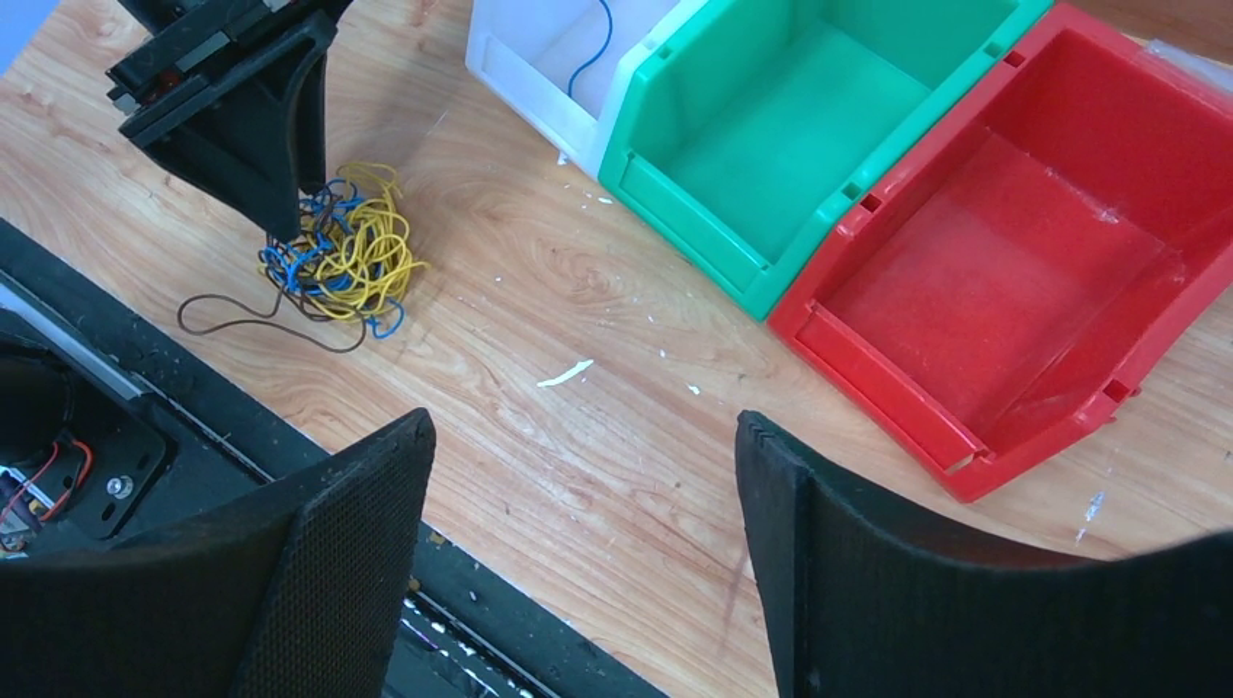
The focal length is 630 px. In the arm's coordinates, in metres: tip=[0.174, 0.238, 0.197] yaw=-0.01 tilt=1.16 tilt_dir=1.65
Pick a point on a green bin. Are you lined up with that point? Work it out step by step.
Green bin: pixel (790, 93)
Going straight down, the gripper lands at: (670, 483)
Gap right in the picture ≈ 0.077 m
Gap up in the picture ≈ 0.220 m
Picture right, in the arm's axes = (cos(yaw), sin(yaw)) = (cos(-0.01), sin(-0.01)) = (1.000, -0.010)
Picture up, in the arm's axes = (-sin(yaw), cos(yaw)) = (0.010, 1.000)
Move = gap right × picture right + gap up × picture up = 0.077 × (1.000, -0.010) + 0.220 × (0.010, 1.000) = (0.079, 0.219) m
New position = tip + move = (0.174, 0.238) + (0.079, 0.219) = (0.253, 0.457) m
Distance to move = √(0.079² + 0.219²) = 0.233 m
Lined up (within 0.02 m)? 0.233 ≥ 0.02, so no
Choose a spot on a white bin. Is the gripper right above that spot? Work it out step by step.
White bin: pixel (532, 39)
Going straight down, the gripper lands at: (670, 483)
Gap right in the picture ≈ -0.077 m
Gap up in the picture ≈ 0.272 m
Picture right, in the arm's axes = (cos(yaw), sin(yaw)) = (cos(-0.01), sin(-0.01)) = (1.000, -0.010)
Picture up, in the arm's axes = (-sin(yaw), cos(yaw)) = (0.010, 1.000)
Move = gap right × picture right + gap up × picture up = -0.077 × (1.000, -0.010) + 0.272 × (0.010, 1.000) = (-0.074, 0.273) m
New position = tip + move = (0.174, 0.238) + (-0.074, 0.273) = (0.100, 0.511) m
Distance to move = √((-0.074)² + 0.273²) = 0.283 m
Lined up (within 0.02 m)? 0.283 ≥ 0.02, so no
